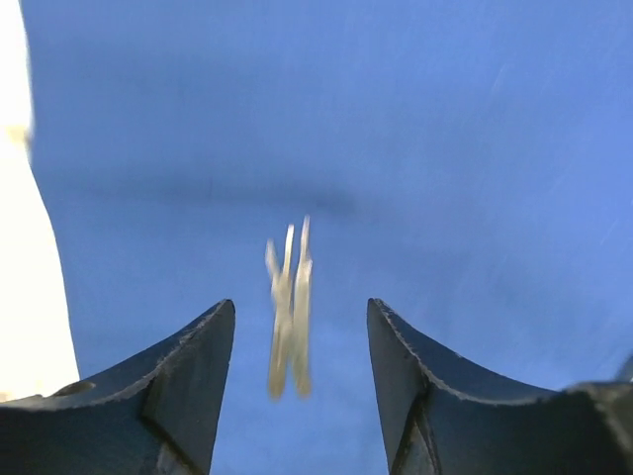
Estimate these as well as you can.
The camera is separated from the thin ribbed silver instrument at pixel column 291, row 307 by 25.4 cm.
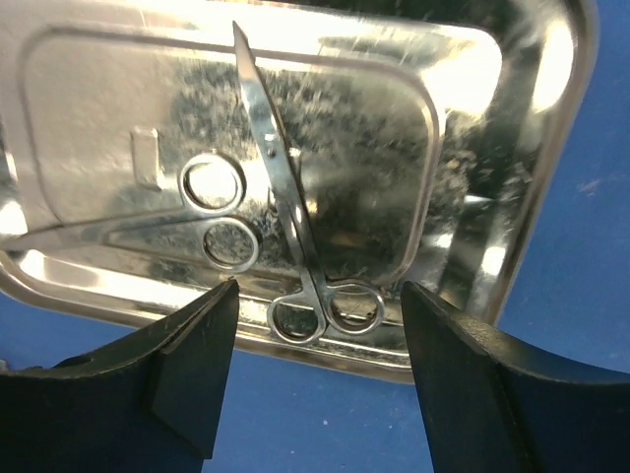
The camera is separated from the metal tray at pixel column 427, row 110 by 13.7 cm.
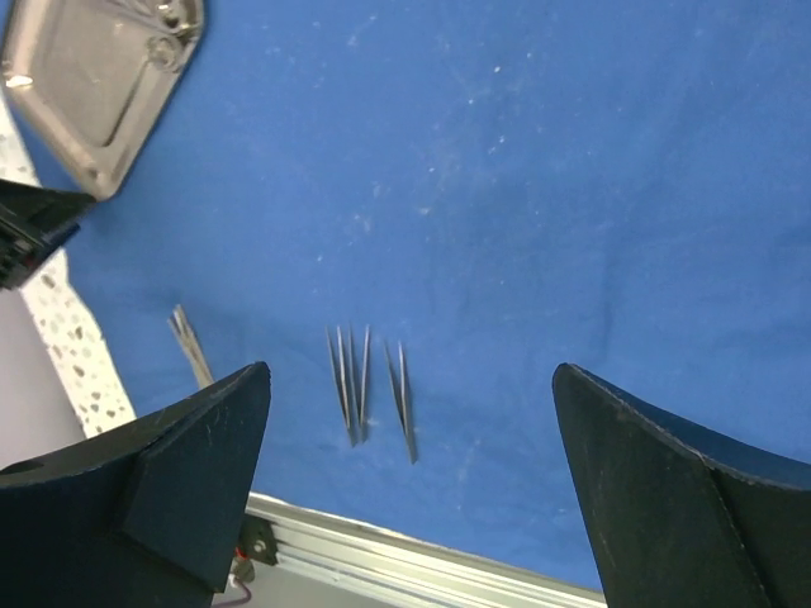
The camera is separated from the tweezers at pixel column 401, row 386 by 42.0 cm.
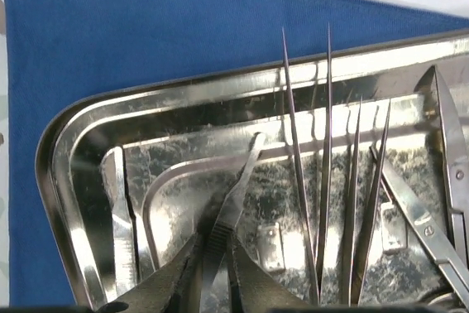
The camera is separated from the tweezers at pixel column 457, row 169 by 14.5 cm.
